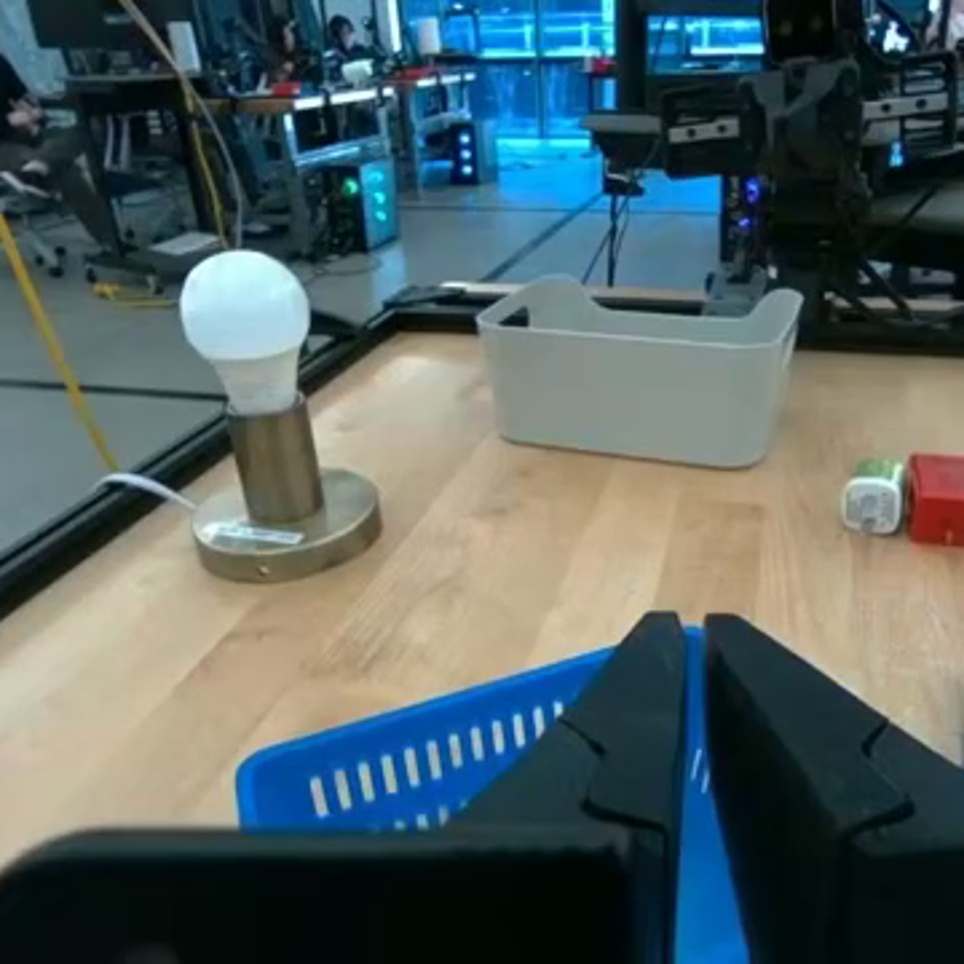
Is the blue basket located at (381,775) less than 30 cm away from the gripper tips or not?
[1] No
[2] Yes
[2] Yes

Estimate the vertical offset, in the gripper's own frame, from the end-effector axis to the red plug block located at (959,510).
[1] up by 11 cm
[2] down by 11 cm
[2] down by 11 cm

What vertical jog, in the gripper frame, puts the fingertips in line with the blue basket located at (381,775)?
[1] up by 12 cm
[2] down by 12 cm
[2] down by 12 cm

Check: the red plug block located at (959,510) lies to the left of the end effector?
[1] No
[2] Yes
[1] No

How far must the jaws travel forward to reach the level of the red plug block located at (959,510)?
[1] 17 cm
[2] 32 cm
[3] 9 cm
[2] 32 cm

